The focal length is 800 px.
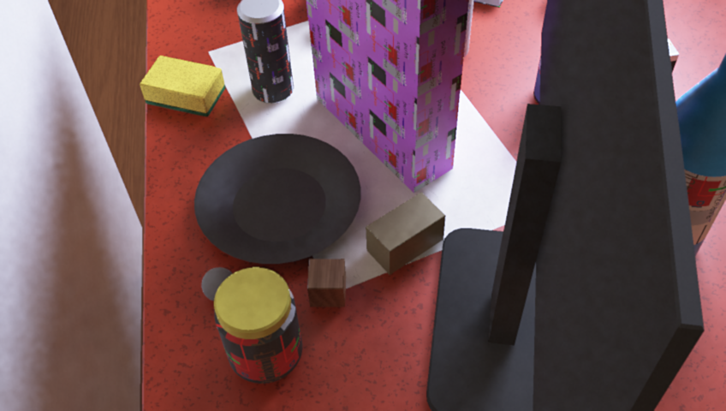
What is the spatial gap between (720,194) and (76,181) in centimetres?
109.3

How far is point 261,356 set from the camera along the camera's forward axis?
2.349 ft

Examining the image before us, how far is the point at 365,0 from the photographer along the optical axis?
2.536 ft

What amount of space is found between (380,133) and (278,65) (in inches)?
6.19

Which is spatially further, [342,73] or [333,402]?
[342,73]

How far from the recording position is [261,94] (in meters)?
0.984

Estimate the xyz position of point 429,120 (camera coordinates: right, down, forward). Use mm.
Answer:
(69, -88, 825)

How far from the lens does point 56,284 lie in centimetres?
123.2

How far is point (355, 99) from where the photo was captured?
0.906 m

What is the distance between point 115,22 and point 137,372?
3.989 ft

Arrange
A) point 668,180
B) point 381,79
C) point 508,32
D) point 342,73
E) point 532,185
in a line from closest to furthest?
point 668,180
point 532,185
point 381,79
point 342,73
point 508,32

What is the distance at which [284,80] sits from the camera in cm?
97.4

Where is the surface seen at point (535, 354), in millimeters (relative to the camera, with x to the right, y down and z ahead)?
(132, 113, 607)

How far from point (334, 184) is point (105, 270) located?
2.646 ft

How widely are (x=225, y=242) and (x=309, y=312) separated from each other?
0.120 metres

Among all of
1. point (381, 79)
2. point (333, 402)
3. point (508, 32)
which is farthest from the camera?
point (508, 32)

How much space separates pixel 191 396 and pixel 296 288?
0.499 feet

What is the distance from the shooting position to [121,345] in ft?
5.177

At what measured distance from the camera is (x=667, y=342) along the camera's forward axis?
257 millimetres

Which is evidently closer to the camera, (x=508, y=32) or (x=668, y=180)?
(x=668, y=180)

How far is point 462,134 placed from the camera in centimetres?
95.7

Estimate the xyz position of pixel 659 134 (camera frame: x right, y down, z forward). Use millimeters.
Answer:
(110, -26, 296)
